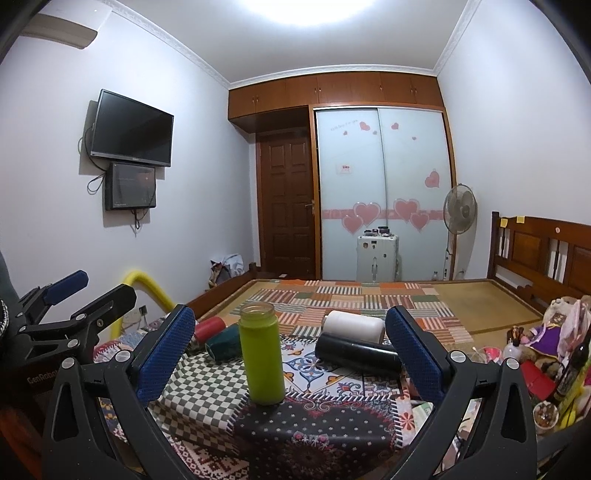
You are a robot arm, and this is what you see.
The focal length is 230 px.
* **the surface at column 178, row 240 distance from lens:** 1.746 metres.
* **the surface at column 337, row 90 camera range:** 2.039 metres.
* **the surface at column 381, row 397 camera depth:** 0.313 metres.
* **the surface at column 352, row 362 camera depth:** 0.394 metres.
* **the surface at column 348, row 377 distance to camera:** 0.386 metres.
